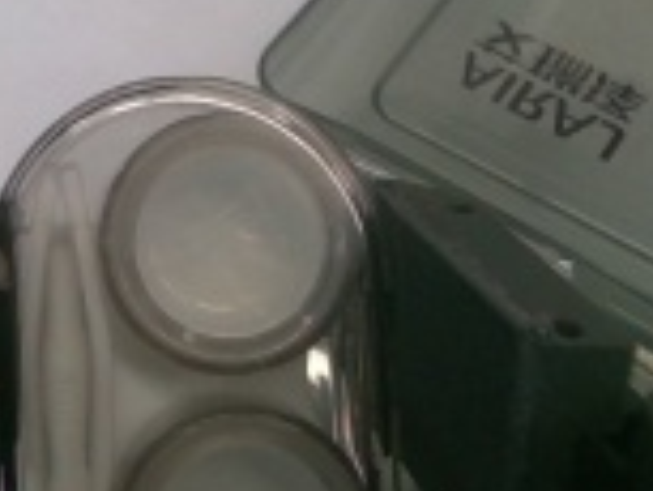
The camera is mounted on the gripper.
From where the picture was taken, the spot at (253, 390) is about 8.7 centimetres away.
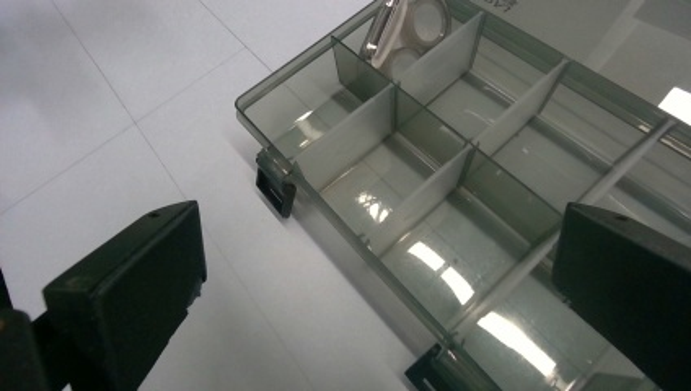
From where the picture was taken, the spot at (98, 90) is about 25.3 centimetres away.
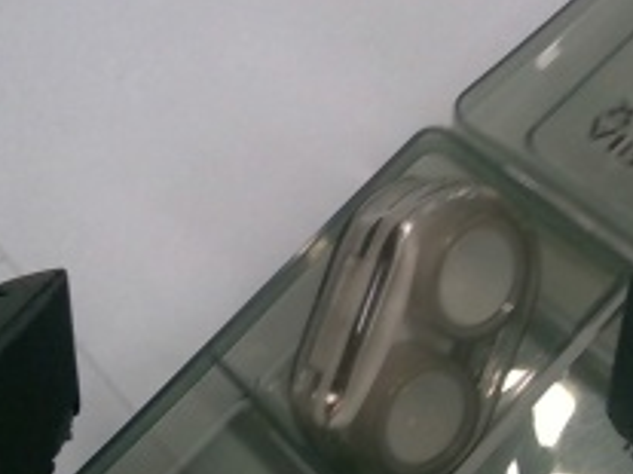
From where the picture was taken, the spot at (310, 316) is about 13.0 centimetres away.
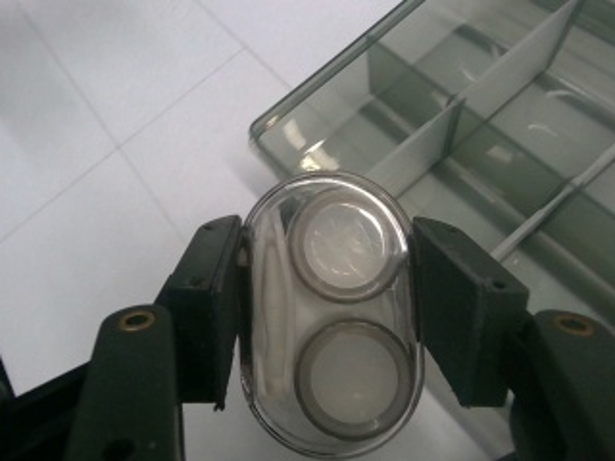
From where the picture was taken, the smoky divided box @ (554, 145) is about 18.3 centimetres away.
